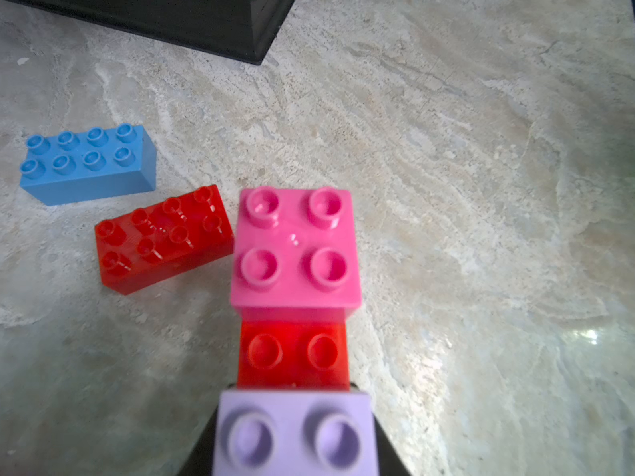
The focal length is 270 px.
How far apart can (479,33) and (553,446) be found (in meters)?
0.28

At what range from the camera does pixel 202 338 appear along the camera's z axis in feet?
0.41

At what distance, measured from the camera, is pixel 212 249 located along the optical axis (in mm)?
131

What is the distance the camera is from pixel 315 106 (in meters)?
0.19

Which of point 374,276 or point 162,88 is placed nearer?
point 374,276

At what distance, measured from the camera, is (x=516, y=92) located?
21.9 cm

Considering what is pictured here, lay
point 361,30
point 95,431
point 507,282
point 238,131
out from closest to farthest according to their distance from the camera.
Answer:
point 95,431
point 507,282
point 238,131
point 361,30

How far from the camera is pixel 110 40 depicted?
0.657ft

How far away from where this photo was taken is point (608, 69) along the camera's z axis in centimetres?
24.0

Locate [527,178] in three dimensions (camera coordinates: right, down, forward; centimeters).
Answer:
(13.2, -3.5, 18.7)

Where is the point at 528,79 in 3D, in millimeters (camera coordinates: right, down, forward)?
(159, -113, 226)

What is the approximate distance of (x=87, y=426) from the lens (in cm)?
10.5

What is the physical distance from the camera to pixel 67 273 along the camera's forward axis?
5.05 inches

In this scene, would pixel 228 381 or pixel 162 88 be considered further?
pixel 162 88

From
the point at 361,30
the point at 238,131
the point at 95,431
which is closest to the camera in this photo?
the point at 95,431

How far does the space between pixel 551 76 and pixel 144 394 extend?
0.34m

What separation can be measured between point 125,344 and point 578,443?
210 mm

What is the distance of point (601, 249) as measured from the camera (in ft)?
0.56

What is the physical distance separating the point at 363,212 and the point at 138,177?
0.13 meters

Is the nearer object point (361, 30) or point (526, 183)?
point (526, 183)

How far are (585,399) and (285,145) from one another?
0.20 meters

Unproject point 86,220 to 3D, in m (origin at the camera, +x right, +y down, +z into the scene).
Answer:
(-0.133, -0.009, 0.141)

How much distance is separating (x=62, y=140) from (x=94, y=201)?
0.03m
